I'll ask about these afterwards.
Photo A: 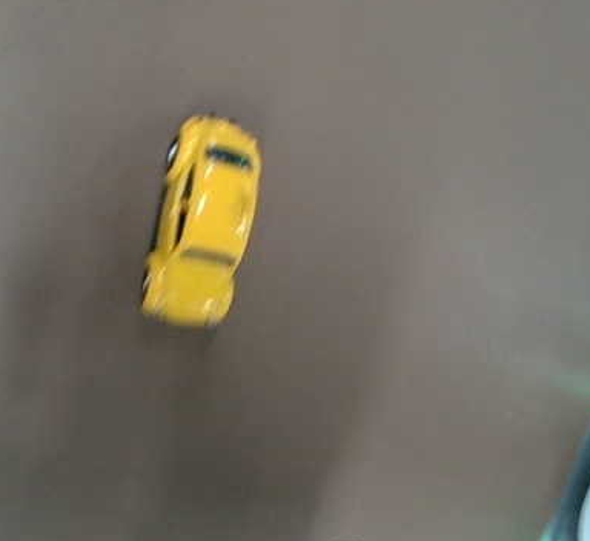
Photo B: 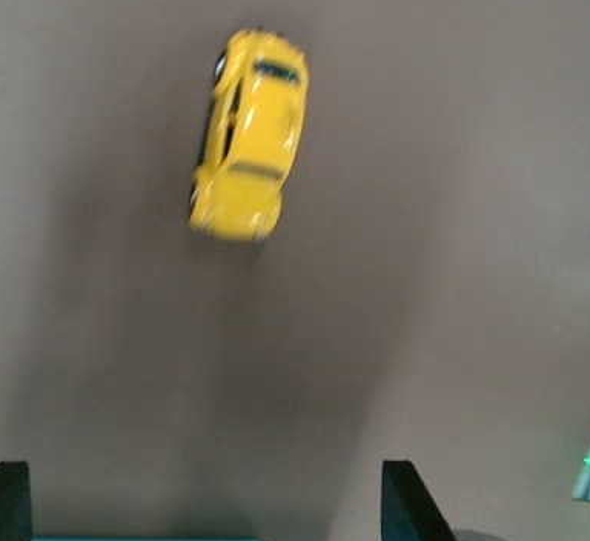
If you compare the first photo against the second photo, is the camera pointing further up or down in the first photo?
Up
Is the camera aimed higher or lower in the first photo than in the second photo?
Higher
